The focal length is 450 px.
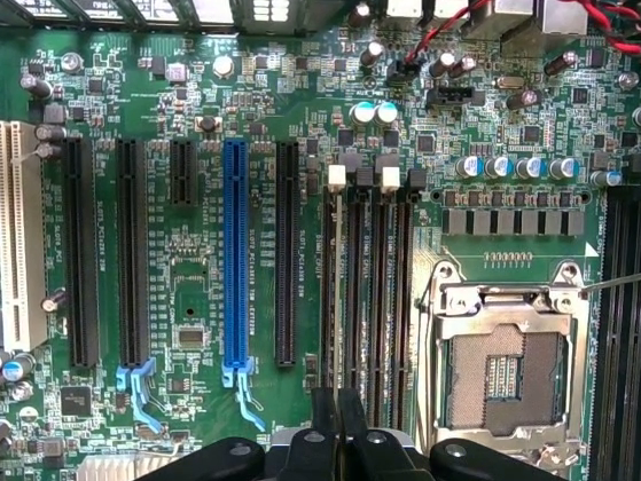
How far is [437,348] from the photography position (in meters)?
0.198

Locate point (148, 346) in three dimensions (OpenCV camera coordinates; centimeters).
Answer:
(-7.2, 4.4, 18.7)

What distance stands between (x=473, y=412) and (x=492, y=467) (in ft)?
0.371

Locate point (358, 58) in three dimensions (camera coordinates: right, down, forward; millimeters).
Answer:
(15, -75, 185)

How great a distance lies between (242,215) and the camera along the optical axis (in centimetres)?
17.8

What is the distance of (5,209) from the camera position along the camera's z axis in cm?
16.1

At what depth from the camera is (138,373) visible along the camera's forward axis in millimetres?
176

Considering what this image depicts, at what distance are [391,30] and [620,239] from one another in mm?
136

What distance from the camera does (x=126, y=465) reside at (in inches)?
7.37

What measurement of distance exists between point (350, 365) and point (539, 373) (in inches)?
3.39

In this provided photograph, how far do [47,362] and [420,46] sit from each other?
19.2cm

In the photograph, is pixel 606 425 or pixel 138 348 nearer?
pixel 138 348

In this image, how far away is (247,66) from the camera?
0.180 m

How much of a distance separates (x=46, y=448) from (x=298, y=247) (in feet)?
0.447

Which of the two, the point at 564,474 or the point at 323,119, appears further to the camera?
the point at 564,474

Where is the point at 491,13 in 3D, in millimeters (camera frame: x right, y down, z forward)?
(62, -83, 163)

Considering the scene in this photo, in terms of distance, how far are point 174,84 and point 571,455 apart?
238mm

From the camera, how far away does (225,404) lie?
0.193 metres

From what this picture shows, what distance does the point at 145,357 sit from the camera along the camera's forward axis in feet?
0.605

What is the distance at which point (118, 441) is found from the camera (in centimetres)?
18.9

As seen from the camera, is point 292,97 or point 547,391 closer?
point 292,97
